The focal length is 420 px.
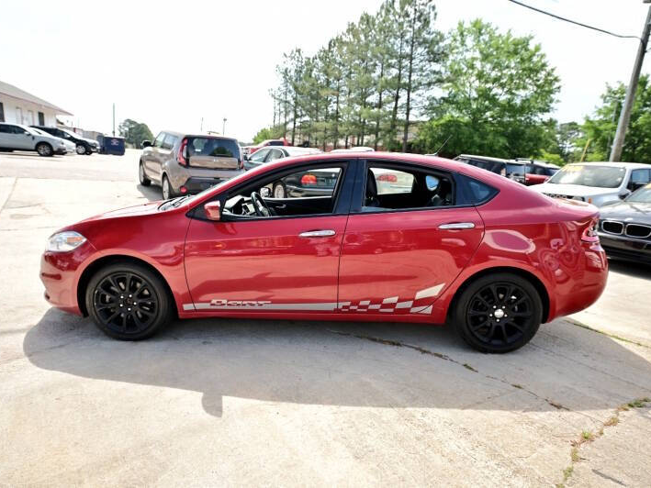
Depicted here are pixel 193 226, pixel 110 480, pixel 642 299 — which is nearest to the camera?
pixel 110 480

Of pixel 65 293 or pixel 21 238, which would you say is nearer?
pixel 65 293

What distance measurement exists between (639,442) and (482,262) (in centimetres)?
141

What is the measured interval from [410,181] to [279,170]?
1360 mm

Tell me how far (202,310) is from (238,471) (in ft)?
5.01

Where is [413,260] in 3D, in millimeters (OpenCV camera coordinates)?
(675, 130, 3251)

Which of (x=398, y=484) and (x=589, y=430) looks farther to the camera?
(x=589, y=430)

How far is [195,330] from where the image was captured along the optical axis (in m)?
3.63

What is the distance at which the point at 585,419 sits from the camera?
8.77ft

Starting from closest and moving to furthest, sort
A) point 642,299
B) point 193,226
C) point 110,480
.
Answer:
1. point 110,480
2. point 193,226
3. point 642,299

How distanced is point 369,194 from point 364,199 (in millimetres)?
265

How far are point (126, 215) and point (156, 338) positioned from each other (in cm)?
104

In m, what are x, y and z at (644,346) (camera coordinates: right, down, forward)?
(2.87, 0.92, 3.86)

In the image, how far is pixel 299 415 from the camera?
2536 mm

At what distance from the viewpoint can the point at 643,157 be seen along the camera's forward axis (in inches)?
1352

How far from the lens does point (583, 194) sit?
29.1 feet

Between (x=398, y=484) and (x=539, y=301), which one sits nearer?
(x=398, y=484)

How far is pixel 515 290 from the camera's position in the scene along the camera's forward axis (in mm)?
3366

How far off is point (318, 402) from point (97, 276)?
1992mm

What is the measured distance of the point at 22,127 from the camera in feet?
72.9

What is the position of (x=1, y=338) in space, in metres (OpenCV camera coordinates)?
(-2.54, 0.75, 3.26)

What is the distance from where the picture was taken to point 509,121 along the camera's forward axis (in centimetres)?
3615

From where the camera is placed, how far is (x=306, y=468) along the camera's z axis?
2116 mm
